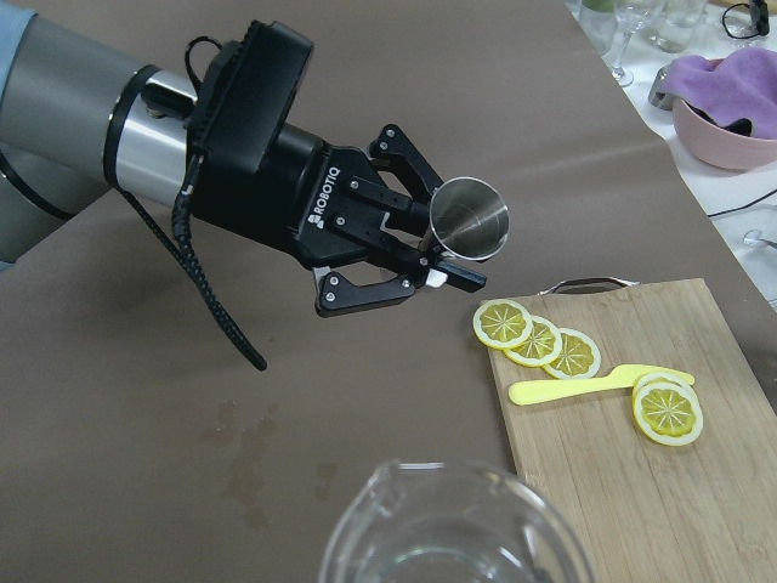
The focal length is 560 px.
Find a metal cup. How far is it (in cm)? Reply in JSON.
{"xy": [471, 218], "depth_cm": 37.6}
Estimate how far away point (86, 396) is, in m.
0.54
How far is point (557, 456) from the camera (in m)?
0.48
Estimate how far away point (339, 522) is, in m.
0.47
